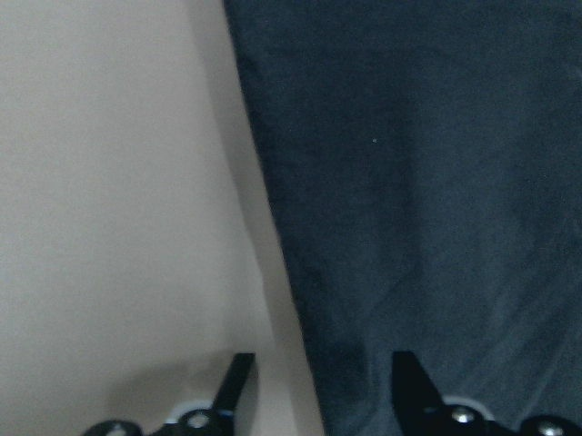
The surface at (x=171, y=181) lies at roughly 0.15m from the camera.
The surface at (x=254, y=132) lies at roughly 0.16m from the camera.
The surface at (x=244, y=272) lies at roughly 0.15m from the camera.
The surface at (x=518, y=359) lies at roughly 0.19m from the camera.
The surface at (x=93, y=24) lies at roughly 0.15m from the camera.
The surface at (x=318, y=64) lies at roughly 0.17m from the camera.
